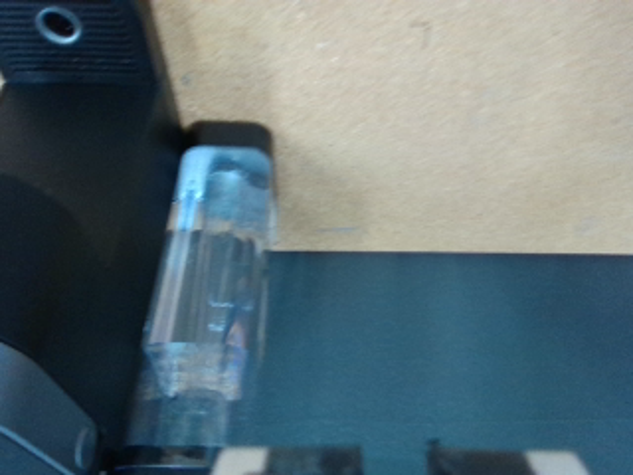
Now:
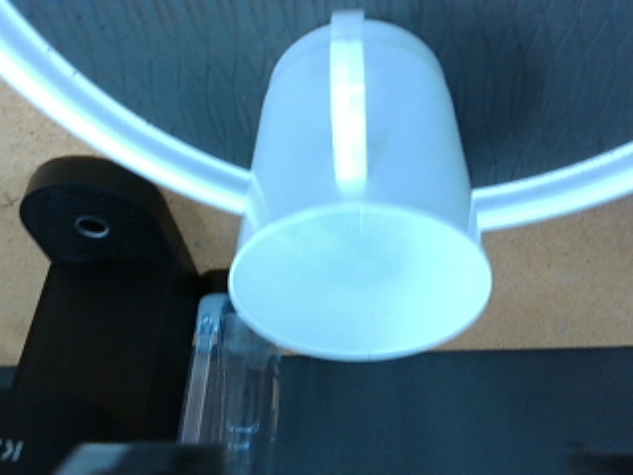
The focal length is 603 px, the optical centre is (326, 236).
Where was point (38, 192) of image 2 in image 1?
out of view
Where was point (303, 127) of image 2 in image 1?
out of view
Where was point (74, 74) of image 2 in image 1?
out of view
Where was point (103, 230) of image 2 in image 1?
[73, 33]
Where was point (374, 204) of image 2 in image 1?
out of view
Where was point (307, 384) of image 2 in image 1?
[296, 282]
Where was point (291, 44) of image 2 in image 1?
out of view
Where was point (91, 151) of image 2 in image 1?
out of view
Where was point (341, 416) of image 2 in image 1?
[334, 316]
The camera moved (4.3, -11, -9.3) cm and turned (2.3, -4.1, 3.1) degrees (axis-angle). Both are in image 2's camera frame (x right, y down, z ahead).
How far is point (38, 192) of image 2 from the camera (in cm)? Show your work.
Same point in image 1: out of view, so can't triangulate
Estimated depth: about 49.2 cm
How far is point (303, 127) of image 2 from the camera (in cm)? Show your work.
Same point in image 1: out of view, so can't triangulate
Estimated depth: about 16.7 cm
